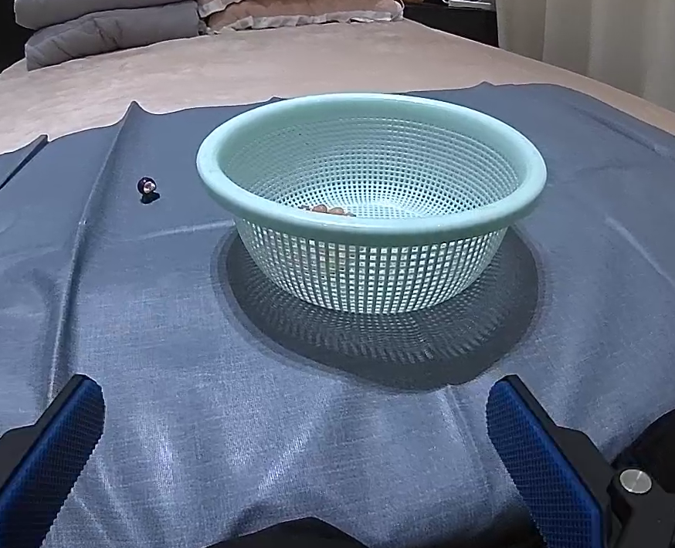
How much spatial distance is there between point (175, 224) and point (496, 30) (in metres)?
1.750

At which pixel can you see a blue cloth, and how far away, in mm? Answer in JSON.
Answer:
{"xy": [63, 331], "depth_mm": 235}

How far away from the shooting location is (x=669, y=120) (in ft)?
1.967

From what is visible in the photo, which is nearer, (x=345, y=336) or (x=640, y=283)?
(x=345, y=336)

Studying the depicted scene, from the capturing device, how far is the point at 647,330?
24.4cm

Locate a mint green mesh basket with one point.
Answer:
(372, 208)

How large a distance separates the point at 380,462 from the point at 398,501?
0.020 meters

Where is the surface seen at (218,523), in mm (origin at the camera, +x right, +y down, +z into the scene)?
(-46, 104, 172)

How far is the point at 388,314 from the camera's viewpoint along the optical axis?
25.7 cm

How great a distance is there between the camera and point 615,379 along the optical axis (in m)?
0.221

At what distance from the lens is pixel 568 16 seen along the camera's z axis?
123.3cm

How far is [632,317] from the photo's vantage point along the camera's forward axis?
0.830 feet

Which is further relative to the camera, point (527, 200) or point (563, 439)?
point (527, 200)

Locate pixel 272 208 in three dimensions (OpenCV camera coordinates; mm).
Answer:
(-30, -31, 219)

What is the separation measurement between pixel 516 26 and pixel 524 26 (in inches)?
1.53

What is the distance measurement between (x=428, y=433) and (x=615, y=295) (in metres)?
0.159

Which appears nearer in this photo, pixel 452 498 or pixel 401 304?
pixel 452 498

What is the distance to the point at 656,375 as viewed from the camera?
0.221 meters

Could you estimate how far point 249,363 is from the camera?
0.231 meters
